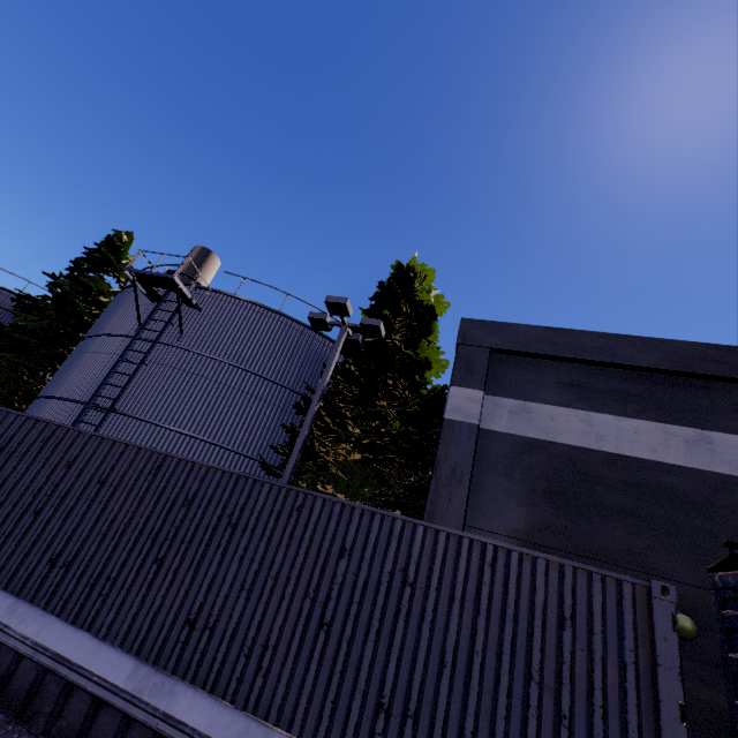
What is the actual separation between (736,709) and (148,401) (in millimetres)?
16090

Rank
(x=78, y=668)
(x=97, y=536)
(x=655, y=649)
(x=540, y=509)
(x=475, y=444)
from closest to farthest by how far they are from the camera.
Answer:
(x=655, y=649), (x=78, y=668), (x=97, y=536), (x=540, y=509), (x=475, y=444)

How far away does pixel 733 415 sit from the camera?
29.4 feet

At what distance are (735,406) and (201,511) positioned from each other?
12068mm

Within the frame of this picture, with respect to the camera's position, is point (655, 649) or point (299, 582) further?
point (299, 582)

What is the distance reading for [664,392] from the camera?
9.55 meters

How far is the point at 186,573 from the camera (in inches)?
193

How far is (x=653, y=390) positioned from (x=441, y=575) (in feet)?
28.4

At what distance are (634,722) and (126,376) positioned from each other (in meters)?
16.3

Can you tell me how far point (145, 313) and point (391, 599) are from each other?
16098 mm

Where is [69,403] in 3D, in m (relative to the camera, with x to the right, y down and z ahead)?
(-11.45, 1.30, 14.12)

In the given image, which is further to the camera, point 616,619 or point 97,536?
point 97,536

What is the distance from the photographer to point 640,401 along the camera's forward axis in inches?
376

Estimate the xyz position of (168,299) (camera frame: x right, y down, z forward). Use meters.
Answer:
(-8.75, -3.05, 16.14)

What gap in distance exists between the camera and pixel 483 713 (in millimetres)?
3664

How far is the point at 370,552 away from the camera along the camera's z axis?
4586 millimetres

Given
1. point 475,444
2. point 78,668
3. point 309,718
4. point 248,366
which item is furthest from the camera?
point 248,366

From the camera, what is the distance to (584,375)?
401 inches

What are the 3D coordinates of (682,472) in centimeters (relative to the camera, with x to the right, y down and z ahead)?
(725, 239, 855)

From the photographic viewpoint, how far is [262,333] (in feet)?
51.5

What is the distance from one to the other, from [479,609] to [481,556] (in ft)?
1.76

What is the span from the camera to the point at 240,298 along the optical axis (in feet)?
52.8

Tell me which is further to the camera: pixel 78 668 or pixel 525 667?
pixel 78 668
